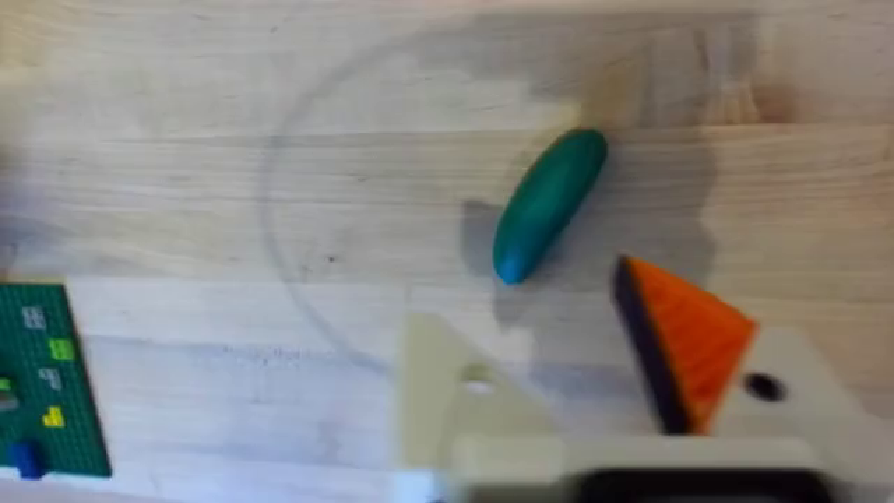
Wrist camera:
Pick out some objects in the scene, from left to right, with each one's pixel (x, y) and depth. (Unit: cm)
- blue toy brick: [24, 454]; 41.9 cm
- green building baseplate: [49, 422]; 40.9 cm
- green cucumber: [552, 190]; 25.2 cm

